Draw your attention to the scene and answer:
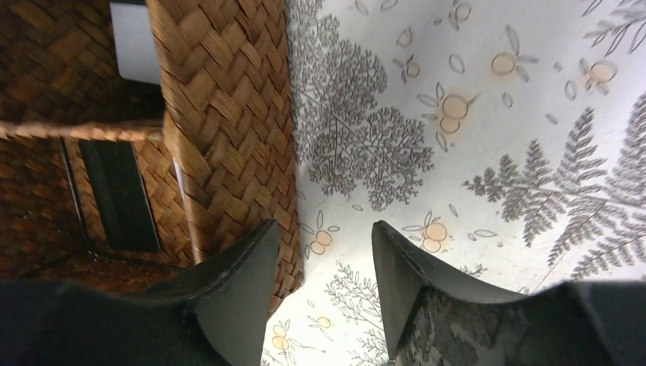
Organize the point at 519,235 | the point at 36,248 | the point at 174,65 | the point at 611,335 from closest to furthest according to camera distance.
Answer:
the point at 611,335 → the point at 174,65 → the point at 519,235 → the point at 36,248

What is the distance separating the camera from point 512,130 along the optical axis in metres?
0.137

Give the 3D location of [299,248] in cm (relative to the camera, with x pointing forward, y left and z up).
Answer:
(19.1, 1.6, -3.6)

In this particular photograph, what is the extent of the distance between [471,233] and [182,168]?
0.129 metres

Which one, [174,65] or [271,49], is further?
[271,49]

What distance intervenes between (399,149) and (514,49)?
60mm

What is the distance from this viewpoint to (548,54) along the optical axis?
12.5cm

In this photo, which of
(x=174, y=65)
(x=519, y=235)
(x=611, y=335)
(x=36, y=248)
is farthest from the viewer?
(x=36, y=248)

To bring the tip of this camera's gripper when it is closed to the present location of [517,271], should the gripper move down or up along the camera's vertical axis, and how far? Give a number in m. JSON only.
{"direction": "down", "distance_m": 0.021}

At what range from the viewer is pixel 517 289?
0.156 meters

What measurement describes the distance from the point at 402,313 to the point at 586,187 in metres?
0.103

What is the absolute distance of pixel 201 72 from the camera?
0.353 feet

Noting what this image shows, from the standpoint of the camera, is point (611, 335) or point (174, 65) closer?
point (611, 335)

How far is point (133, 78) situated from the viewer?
169 millimetres

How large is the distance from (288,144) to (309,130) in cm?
1.3

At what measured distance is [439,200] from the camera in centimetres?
15.7

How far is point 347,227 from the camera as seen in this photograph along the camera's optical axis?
0.179 meters

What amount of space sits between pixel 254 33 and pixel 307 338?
0.596 feet

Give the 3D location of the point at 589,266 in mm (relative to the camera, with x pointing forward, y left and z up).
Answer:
(142, -115, -35)

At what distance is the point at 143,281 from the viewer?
21.2 cm

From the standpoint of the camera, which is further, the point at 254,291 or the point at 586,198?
the point at 586,198

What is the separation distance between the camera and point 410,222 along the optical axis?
165 mm

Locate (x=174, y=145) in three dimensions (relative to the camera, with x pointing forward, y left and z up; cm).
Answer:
(10.3, 4.7, 1.3)

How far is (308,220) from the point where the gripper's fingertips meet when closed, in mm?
39

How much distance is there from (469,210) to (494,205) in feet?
0.035

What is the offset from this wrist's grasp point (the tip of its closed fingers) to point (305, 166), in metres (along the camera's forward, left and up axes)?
(0.028, 0.010, 0.029)

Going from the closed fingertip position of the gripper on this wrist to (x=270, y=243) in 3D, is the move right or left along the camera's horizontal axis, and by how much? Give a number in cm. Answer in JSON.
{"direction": "left", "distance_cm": 2.1}
